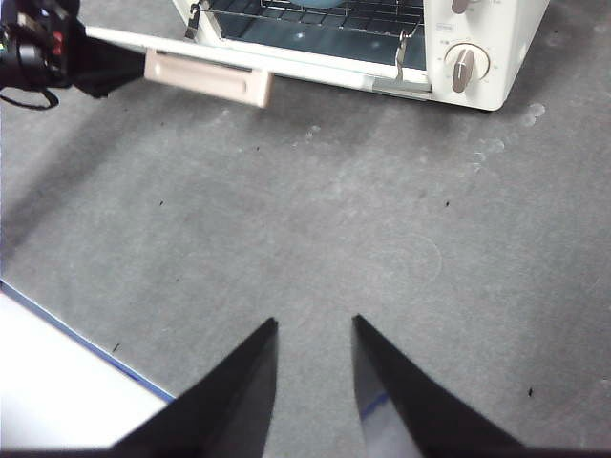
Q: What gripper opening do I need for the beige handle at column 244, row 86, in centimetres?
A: 2.7 centimetres
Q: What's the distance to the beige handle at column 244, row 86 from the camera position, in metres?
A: 0.389 metres
